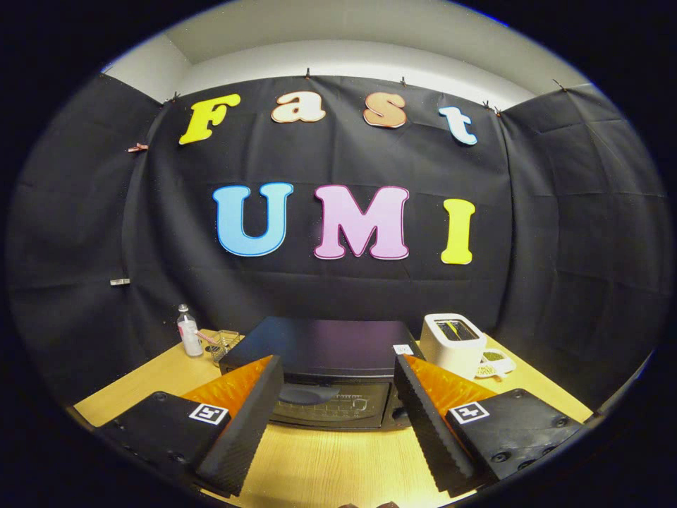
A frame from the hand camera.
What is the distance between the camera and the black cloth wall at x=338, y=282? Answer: 0.855 m
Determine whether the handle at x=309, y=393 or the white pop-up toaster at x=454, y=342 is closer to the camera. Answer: the handle
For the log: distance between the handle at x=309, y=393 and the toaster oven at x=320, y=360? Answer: 0.067 m
